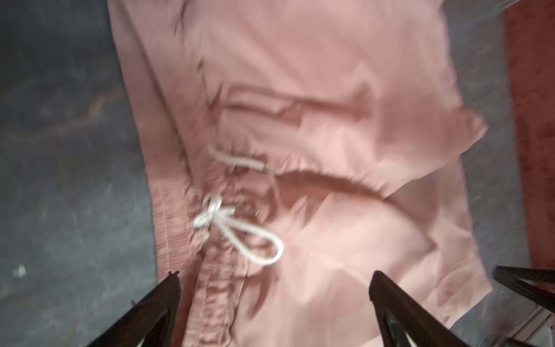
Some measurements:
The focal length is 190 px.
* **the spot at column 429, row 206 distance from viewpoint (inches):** 13.1
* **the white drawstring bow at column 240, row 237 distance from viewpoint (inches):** 7.1
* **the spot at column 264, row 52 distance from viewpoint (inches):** 8.9
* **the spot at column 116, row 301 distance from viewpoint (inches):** 6.5
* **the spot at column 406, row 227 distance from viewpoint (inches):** 9.4
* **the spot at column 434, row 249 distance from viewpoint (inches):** 10.3
